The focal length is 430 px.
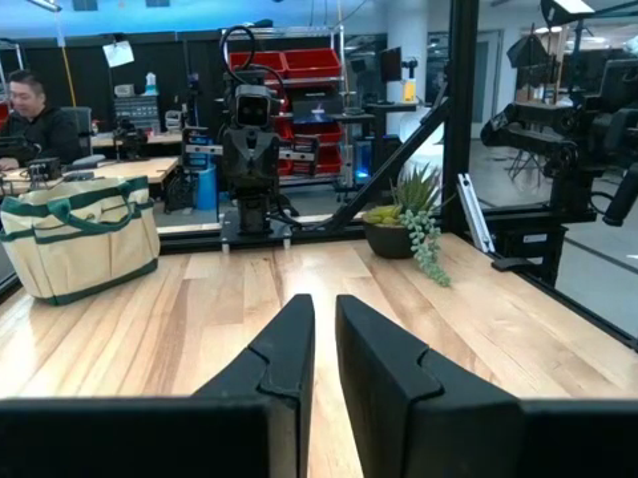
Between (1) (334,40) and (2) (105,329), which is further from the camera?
(1) (334,40)

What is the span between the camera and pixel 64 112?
2650mm

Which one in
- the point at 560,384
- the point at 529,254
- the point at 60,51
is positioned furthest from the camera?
the point at 60,51

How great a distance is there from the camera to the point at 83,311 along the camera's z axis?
0.543 meters

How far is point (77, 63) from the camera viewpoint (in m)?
4.470

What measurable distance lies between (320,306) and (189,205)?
1.895 meters

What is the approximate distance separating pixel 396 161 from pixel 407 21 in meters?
4.451

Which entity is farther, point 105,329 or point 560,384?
point 105,329

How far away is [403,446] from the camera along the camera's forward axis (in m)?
0.063

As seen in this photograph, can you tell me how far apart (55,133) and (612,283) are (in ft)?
11.189

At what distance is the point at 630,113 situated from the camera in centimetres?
69.1

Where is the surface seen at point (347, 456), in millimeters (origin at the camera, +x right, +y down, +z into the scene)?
(21, 160, 316)

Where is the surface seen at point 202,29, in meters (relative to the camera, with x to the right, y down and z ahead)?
(-1.286, -2.307, 4.657)

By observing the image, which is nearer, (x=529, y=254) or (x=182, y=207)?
(x=529, y=254)

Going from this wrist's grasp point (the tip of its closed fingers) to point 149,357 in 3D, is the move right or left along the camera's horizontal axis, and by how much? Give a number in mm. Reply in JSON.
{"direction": "left", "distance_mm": 181}

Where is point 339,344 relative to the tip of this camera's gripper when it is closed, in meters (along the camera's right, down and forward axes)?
(0.003, 0.004, -0.013)

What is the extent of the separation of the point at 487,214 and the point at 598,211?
8.43 inches

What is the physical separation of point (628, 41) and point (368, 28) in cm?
288.2

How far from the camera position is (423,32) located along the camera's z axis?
453.2 cm

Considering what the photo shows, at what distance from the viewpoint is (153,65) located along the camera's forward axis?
4.581 metres

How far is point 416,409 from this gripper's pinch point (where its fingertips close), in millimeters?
53

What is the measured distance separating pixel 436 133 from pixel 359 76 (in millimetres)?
4216

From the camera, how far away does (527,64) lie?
16.568 feet

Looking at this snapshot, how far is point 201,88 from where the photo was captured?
184.02 inches

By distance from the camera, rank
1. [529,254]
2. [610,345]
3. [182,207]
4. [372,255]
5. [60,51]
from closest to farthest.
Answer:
[610,345]
[372,255]
[529,254]
[182,207]
[60,51]

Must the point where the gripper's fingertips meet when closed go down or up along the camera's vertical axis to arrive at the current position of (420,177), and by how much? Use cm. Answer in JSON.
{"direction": "up", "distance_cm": 11.7}

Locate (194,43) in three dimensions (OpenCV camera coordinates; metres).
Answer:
(-1.352, -2.126, 4.577)
